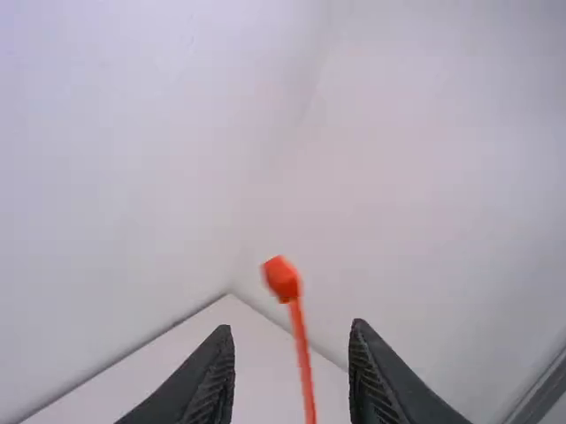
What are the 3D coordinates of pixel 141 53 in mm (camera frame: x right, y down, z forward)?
(-182, -197, 416)

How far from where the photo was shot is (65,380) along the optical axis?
57.7 cm

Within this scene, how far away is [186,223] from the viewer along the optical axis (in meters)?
0.682

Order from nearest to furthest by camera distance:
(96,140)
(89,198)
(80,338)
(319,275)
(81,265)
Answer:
1. (96,140)
2. (89,198)
3. (81,265)
4. (80,338)
5. (319,275)

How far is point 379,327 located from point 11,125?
2.820 ft

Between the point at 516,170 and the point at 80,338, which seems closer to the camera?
the point at 80,338

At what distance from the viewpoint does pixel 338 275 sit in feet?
3.078

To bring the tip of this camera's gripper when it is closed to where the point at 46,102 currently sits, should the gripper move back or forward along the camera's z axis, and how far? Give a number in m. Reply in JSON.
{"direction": "forward", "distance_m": 0.253}

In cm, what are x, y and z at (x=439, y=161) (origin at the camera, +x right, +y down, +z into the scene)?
(35.2, -12.8, 81.2)

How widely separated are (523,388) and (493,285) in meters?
0.244

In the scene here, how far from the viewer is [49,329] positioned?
491mm

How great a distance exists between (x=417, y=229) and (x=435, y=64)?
1.277 feet

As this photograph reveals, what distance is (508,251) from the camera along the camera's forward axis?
78.0cm

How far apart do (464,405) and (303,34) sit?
95.9 centimetres

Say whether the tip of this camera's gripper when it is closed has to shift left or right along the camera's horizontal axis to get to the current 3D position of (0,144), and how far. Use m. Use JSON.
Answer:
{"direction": "left", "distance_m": 0.279}

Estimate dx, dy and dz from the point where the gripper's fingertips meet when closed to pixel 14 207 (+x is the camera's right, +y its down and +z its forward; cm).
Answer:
(-29.7, -4.3, 27.2)

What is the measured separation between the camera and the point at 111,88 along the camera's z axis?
40.4 cm

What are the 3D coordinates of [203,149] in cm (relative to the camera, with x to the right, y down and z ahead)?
(-15.6, -11.8, 62.0)

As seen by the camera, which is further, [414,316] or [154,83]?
[414,316]

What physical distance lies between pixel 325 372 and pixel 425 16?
0.911 m

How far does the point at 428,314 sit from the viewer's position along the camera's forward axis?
2.824 feet

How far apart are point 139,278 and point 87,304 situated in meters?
0.102

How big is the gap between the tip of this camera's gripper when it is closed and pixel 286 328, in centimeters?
95.8

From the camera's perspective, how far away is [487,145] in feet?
2.531

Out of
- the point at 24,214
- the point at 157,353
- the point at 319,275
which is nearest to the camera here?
the point at 24,214

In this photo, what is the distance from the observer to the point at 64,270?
46.6 centimetres

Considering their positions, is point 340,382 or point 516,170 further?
point 340,382
